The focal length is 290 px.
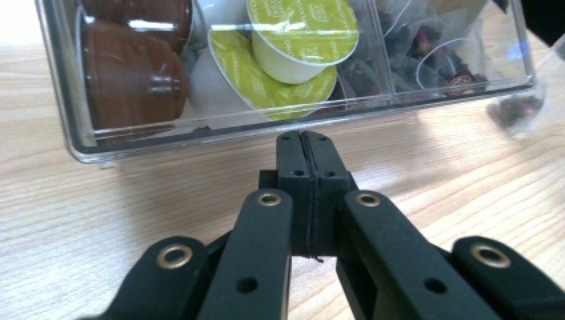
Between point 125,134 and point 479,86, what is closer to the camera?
point 125,134

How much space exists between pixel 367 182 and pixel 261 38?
0.436 ft

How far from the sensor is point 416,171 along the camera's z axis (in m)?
0.23

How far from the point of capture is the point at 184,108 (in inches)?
4.57

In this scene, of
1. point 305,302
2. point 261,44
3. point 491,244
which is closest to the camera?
point 491,244

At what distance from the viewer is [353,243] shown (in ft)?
0.23

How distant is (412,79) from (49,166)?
0.22 metres

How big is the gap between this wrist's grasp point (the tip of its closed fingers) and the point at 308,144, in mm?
10

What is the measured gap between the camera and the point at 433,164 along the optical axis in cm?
24.0

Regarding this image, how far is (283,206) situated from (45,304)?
0.410 feet

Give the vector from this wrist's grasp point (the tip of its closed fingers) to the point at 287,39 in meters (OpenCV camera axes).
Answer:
(-0.008, -0.053, 0.010)

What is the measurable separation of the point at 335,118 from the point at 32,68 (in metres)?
0.20

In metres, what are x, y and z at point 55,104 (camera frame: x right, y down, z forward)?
(-0.139, -0.034, 0.176)

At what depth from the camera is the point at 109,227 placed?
0.15m

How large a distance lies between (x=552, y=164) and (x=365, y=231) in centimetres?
33.7

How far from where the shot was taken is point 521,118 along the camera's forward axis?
11.32 inches

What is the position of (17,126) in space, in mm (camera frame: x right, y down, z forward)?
(-150, -19, 163)

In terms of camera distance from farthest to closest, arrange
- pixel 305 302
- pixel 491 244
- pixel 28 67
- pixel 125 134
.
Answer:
pixel 28 67 → pixel 305 302 → pixel 125 134 → pixel 491 244

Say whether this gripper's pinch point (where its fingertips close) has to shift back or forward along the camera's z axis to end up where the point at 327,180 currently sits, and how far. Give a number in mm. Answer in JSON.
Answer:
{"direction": "back", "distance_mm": 24}

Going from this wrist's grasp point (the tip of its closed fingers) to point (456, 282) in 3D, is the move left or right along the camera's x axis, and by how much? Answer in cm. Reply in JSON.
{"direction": "right", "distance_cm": 2.1}

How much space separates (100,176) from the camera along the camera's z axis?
0.16m

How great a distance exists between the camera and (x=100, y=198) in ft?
0.51

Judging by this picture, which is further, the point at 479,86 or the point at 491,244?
the point at 479,86

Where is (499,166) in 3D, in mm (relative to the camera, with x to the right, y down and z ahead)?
(199, 5, 264)

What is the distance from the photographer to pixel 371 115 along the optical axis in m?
0.14

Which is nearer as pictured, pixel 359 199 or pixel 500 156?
pixel 359 199

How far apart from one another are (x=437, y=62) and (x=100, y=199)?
0.23 m
